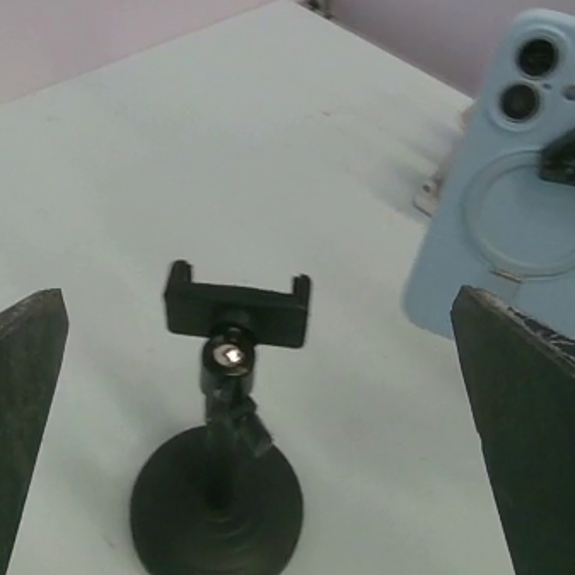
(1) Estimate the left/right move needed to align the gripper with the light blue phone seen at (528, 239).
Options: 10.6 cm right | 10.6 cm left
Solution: 10.6 cm right
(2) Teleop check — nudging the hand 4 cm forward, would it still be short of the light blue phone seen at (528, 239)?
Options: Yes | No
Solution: Yes
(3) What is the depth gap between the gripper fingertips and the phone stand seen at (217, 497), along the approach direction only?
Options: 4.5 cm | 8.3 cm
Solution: 4.5 cm
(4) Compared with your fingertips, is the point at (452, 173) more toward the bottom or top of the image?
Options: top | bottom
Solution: top
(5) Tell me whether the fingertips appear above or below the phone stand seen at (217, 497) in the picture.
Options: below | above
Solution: above
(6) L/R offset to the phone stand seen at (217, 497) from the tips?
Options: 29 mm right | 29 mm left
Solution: 29 mm left
